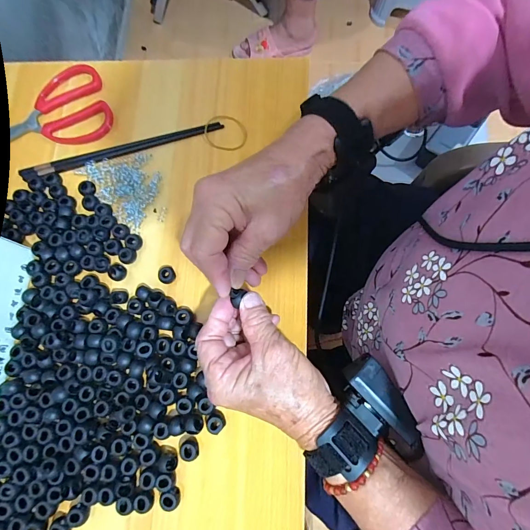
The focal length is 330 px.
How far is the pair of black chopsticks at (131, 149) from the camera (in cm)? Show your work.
Edge pixels: (20, 177), (223, 125)
Actual span ≈ 24.3 cm
Span in pixels = √((223 - 20)² + (177 - 125)²) = 210 px
Distance from the camera = focal length · actual span / span in pixels = 330 · 24.3 / 210 = 38.2 cm
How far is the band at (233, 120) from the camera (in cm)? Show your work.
Edge pixels: (203, 133), (247, 133)
Actual span ≈ 5.1 cm
Span in pixels = 247 - 203 = 44 px
Distance from the camera = focal length · actual span / span in pixels = 330 · 5.1 / 44 = 38.2 cm
